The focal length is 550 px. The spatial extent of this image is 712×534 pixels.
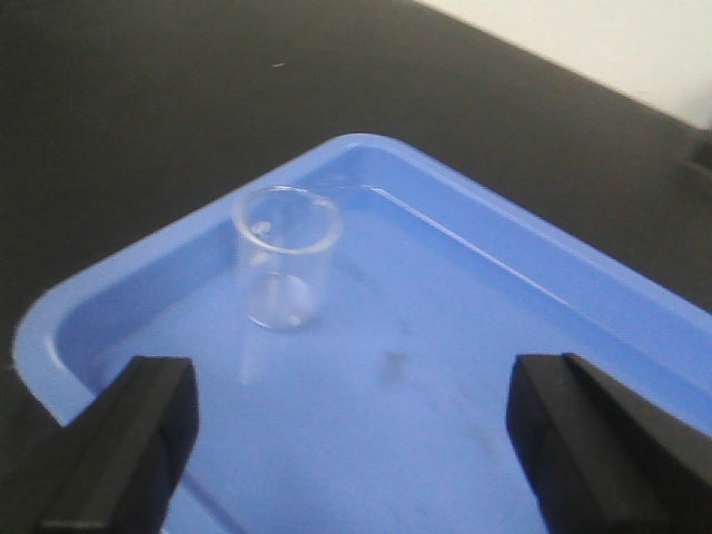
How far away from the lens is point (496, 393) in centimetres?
28.3

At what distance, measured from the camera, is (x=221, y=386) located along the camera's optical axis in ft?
0.838

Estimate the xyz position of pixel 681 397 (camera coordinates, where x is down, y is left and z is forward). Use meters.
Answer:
(0.082, -0.180, 0.305)

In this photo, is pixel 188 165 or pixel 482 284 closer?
pixel 482 284

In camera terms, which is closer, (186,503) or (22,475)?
(22,475)

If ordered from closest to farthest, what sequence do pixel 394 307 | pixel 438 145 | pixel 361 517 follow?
pixel 361 517, pixel 394 307, pixel 438 145

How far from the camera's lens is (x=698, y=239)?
43.4 cm

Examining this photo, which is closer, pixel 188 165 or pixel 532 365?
pixel 532 365

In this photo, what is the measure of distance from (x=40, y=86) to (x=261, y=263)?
0.271 metres

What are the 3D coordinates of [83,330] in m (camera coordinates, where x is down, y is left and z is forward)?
(0.036, 0.120, 0.244)

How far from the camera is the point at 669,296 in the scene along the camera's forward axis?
1.014 feet

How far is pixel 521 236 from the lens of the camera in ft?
1.084

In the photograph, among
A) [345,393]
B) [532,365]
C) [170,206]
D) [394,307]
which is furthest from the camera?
[170,206]

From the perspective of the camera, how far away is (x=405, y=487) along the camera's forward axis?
0.239 meters

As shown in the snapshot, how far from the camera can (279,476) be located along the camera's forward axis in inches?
9.09

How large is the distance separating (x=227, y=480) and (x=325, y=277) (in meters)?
0.111

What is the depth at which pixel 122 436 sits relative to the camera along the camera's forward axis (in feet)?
0.274

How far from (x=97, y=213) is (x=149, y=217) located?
0.095ft

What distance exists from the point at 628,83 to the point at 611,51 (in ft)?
0.127

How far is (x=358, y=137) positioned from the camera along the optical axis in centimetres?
36.7

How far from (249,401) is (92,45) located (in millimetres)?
374

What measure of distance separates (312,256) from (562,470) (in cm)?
19.5

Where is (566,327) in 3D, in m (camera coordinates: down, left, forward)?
(0.046, -0.125, 0.326)
